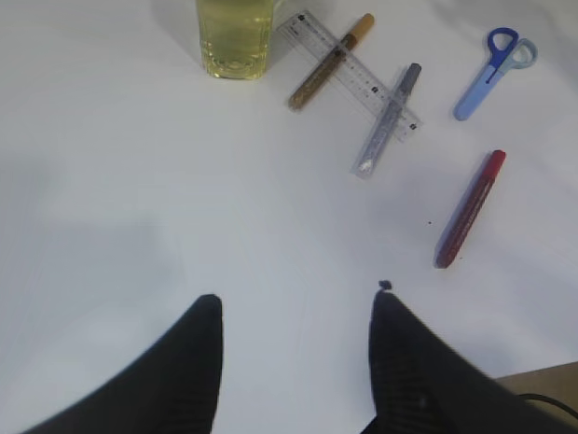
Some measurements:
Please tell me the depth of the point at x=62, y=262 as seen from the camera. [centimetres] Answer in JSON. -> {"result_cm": 37.1}
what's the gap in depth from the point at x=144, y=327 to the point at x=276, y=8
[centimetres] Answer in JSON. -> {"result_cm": 8.6}
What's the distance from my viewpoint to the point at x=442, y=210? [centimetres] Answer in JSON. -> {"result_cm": 42.2}
